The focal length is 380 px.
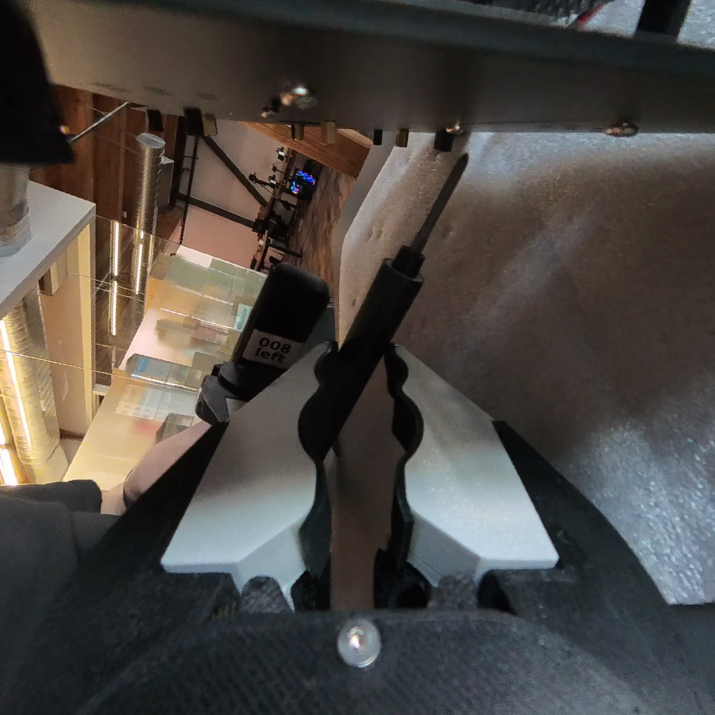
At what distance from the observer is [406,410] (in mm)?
100

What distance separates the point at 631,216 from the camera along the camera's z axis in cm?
9.8

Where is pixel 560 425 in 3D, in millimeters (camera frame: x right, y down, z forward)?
(54, 18, 99)

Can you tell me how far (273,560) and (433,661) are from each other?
0.03m

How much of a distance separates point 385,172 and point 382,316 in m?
0.22

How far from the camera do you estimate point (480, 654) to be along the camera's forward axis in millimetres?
47

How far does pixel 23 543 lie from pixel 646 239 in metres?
0.38

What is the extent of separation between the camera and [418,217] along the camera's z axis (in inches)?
8.65

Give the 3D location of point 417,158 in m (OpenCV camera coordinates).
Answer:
(0.040, -0.128, 0.251)

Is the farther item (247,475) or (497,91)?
(247,475)

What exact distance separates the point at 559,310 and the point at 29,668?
0.432ft

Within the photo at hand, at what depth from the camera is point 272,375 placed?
0.972ft

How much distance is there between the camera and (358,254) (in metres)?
0.31

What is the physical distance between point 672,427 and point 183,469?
0.336ft

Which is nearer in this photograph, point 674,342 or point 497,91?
point 497,91

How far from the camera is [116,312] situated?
435.9 cm

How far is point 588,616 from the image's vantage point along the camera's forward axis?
0.05 metres

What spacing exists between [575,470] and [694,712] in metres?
0.05

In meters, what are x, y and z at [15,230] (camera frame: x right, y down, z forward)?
(-2.357, -0.874, 2.733)

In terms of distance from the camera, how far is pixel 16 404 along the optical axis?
3.69 meters
